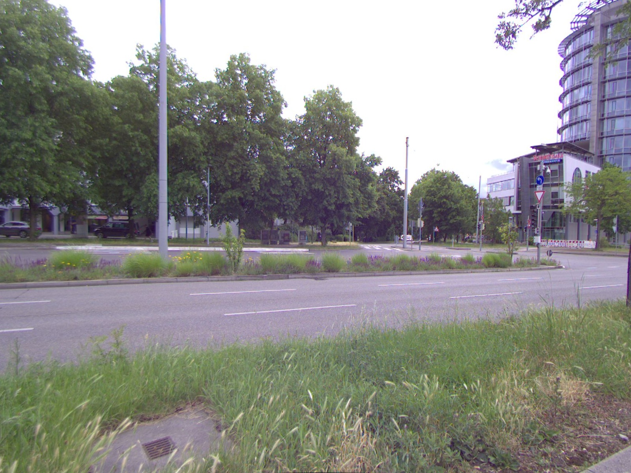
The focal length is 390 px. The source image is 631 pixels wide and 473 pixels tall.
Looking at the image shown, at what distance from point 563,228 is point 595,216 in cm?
878

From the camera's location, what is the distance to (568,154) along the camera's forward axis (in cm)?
6349

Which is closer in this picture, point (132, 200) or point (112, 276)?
point (112, 276)

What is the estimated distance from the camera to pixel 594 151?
76454mm

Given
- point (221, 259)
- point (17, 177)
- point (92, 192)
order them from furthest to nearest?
point (92, 192), point (17, 177), point (221, 259)

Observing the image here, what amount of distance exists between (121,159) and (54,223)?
2562 cm

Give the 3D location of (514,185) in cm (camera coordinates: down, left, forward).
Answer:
(-906, -3644, 7029)

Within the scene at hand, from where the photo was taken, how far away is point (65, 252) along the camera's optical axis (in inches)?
499

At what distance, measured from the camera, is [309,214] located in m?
40.2

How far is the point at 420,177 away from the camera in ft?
235

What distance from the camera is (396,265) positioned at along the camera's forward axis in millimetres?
17976

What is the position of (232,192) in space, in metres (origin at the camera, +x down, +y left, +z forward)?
(-3.43, 6.72, 31.86)

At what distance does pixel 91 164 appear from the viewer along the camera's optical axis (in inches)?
1167

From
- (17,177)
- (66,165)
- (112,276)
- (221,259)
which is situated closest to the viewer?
(112,276)

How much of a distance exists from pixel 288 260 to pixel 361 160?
22.3 meters

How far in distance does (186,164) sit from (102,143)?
6.20m

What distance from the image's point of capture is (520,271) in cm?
1833

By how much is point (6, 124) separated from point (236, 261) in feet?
65.0

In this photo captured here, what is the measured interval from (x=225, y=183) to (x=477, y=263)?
23.0 m

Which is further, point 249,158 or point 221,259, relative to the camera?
point 249,158

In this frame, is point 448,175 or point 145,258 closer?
point 145,258

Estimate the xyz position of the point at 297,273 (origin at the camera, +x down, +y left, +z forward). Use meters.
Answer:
(1.38, 0.69, 14.93)

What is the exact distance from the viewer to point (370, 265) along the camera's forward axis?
1710 centimetres
